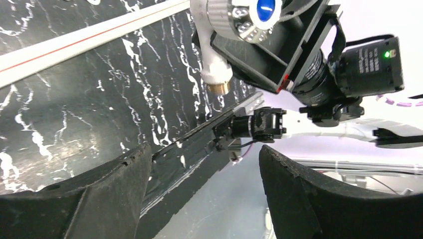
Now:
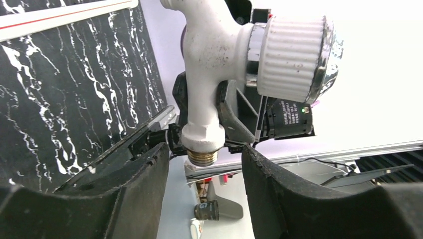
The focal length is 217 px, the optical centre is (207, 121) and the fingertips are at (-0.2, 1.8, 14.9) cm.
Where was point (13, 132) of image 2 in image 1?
[124, 107]
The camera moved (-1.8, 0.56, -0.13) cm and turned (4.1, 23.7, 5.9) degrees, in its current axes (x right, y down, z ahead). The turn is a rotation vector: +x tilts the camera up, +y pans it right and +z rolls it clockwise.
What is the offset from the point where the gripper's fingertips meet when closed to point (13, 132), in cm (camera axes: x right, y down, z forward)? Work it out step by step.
In image 1: (124, 107)
Lens distortion: small, but the point shifts too little to triangulate reliably
Depth by eye ≈ 25.4 cm
Right of the camera ≈ -23.2 cm
Down from the camera ≈ 1.3 cm
Offset = (right, down, depth) − fingertips = (-23.2, 1.3, 25.4) − (-0.2, 1.8, 14.9) = (-23.0, -0.5, 10.5) cm
Is that point where the fingertips would close? no
